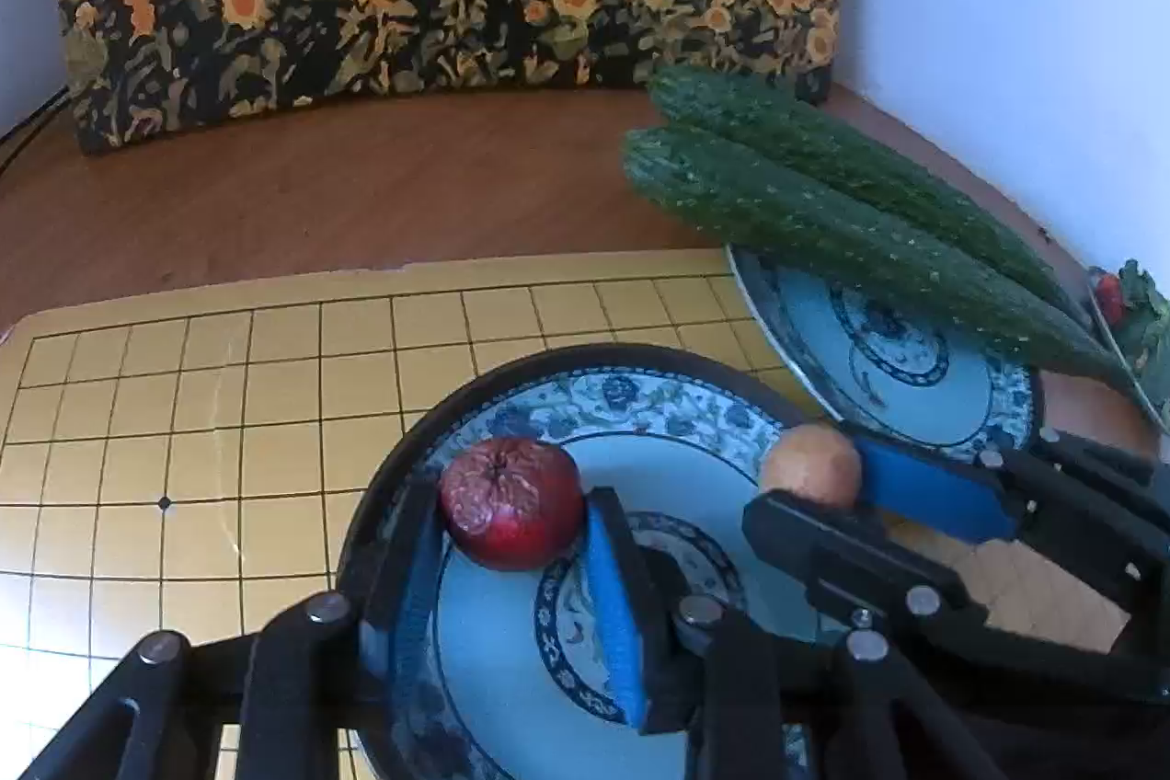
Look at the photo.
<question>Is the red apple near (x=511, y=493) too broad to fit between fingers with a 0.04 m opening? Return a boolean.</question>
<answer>false</answer>
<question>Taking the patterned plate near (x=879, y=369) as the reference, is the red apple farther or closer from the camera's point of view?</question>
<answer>closer</answer>
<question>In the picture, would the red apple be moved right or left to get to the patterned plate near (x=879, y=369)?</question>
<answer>right</answer>
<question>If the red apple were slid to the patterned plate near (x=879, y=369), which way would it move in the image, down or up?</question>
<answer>up</answer>
